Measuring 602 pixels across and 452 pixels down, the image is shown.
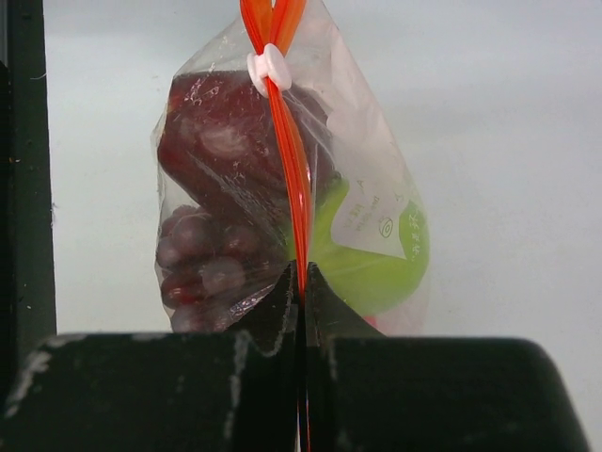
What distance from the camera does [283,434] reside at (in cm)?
7.1

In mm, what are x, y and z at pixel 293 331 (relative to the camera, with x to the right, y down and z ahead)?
(-2, 25, 83)

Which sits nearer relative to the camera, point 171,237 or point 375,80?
point 171,237

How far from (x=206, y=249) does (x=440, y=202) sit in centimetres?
26.5

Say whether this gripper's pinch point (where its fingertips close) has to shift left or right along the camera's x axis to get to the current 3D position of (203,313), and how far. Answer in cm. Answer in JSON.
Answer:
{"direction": "left", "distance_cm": 4.4}

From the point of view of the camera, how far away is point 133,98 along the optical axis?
351 mm

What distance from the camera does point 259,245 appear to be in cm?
16.8

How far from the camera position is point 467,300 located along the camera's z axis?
0.335m

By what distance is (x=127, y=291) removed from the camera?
29.4 cm

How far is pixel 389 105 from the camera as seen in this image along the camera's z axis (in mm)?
392

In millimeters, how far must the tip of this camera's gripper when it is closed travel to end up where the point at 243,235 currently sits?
35

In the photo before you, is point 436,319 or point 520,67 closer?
point 436,319

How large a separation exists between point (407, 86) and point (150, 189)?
289mm

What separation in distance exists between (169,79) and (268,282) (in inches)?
11.17

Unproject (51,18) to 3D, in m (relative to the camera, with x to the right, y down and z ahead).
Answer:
(-0.252, -0.202, 0.368)

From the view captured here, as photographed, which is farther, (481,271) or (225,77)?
(481,271)

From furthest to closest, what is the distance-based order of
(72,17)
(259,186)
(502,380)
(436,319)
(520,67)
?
(520,67)
(72,17)
(436,319)
(259,186)
(502,380)

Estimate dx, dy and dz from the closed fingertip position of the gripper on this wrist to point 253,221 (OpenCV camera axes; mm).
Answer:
(-21, -17, 19)

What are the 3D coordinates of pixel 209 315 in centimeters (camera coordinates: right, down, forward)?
(-4.3, 4.3, 16.8)

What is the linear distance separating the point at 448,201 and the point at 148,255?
0.284 meters

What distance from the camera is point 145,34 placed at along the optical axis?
37.6 centimetres

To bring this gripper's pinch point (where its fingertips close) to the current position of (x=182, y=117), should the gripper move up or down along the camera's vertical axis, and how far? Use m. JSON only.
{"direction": "up", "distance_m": 0.065}

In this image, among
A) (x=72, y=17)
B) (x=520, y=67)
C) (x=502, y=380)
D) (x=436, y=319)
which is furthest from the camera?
(x=520, y=67)

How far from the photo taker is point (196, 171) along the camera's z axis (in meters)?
0.172

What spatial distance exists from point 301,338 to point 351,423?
0.060 meters

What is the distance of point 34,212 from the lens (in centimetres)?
30.9

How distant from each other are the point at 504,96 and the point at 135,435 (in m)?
0.493
